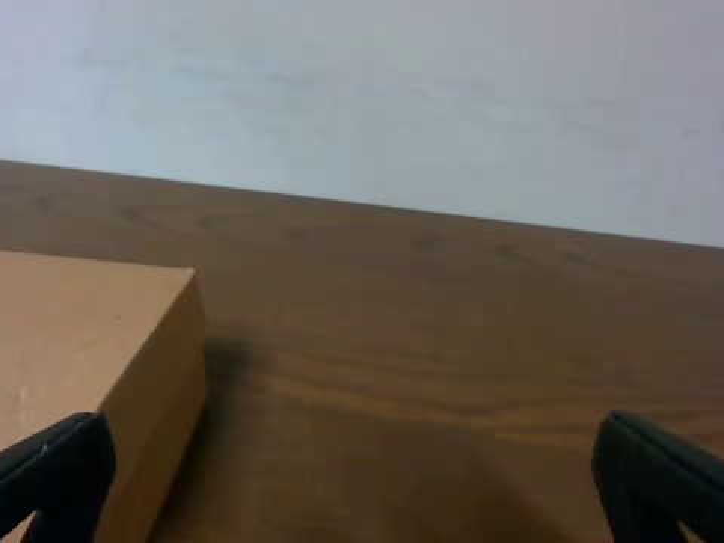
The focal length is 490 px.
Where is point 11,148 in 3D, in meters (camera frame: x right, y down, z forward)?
(-0.478, -0.168, 0.644)

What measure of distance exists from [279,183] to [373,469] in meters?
0.414

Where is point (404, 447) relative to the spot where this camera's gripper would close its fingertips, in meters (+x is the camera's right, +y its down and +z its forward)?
(0.030, 0.074, 0.208)

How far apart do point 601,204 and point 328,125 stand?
1.105ft

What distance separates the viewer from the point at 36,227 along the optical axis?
497mm

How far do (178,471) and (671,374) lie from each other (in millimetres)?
365

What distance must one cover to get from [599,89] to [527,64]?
0.083m

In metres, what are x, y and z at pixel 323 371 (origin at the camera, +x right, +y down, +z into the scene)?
(-0.028, 0.072, 0.353)

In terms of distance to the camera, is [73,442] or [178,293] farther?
[178,293]

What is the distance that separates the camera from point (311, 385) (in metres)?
0.340

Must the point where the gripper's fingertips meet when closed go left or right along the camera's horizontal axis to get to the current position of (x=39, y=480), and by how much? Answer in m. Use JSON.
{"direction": "left", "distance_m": 0.044}

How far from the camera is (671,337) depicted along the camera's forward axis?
0.429 metres

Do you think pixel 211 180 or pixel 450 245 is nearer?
pixel 450 245

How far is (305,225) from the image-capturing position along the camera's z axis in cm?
55.2

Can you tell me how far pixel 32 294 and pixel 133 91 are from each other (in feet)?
1.411

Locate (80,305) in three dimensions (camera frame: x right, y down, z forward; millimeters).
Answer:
(-136, 16, 232)

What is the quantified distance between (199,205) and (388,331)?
303mm

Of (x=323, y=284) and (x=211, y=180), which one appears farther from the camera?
(x=211, y=180)

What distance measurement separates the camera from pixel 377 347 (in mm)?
382

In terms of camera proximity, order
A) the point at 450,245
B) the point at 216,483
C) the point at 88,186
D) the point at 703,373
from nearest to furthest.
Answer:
the point at 216,483 < the point at 703,373 < the point at 450,245 < the point at 88,186

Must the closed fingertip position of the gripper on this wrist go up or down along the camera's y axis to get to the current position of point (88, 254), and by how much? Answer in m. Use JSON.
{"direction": "up", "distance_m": 0.051}

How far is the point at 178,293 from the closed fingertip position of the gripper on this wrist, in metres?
0.179

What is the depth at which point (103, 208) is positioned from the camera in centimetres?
54.4

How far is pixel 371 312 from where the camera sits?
0.422 metres

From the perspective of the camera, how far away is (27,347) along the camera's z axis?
20.2cm

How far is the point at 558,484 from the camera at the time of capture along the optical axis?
0.948ft

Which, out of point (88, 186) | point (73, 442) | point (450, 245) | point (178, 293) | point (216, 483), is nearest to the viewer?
point (73, 442)
